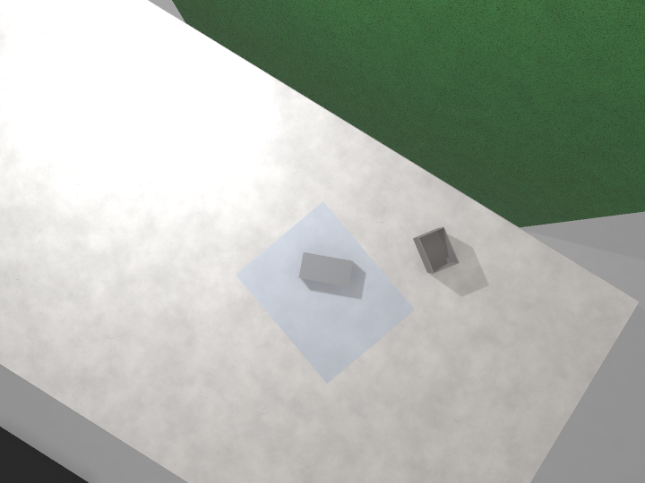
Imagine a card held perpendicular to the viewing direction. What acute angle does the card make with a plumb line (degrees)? 89°
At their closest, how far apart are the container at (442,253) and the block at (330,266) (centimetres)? 13 cm
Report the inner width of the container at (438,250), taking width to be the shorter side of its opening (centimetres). 5 cm
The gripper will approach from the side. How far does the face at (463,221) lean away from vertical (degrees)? 90°
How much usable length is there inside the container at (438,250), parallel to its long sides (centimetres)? 7 cm
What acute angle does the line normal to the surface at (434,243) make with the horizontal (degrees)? 90°
